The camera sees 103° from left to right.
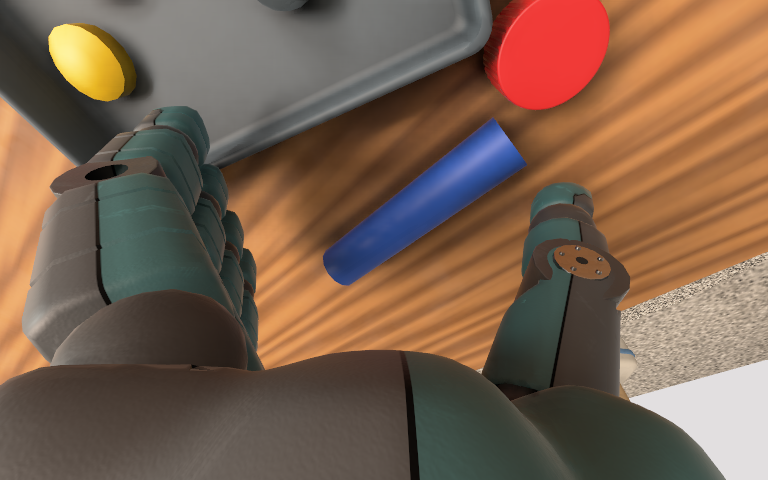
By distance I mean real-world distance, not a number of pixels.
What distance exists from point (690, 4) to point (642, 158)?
0.075 meters

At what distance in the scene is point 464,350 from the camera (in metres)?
0.316

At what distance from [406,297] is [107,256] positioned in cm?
23.2

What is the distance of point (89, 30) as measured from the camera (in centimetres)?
14.6

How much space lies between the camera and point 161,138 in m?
0.104

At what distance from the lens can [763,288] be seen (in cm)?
141.6

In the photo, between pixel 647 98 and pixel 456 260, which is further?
pixel 456 260

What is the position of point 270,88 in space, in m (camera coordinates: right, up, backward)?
(-0.061, 0.081, -0.165)

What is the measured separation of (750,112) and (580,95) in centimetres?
9.3

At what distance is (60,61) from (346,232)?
172 mm

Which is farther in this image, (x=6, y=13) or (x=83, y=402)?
(x=6, y=13)

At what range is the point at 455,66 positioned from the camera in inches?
6.28

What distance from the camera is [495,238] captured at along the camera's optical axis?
8.91 inches

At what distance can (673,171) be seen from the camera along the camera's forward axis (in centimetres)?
18.8

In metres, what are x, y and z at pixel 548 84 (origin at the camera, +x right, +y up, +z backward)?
(0.073, 0.069, -0.136)

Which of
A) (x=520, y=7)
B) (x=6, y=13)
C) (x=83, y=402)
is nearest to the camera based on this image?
(x=83, y=402)

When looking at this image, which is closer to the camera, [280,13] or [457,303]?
[280,13]

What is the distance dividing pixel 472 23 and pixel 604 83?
0.082 m

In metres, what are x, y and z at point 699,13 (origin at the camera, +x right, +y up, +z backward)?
(0.145, 0.104, -0.142)

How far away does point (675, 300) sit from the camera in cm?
149.2

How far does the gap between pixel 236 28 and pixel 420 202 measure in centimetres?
12.6

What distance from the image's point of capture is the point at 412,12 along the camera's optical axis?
14.2 cm

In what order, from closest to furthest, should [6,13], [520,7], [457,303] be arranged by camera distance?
[520,7]
[6,13]
[457,303]
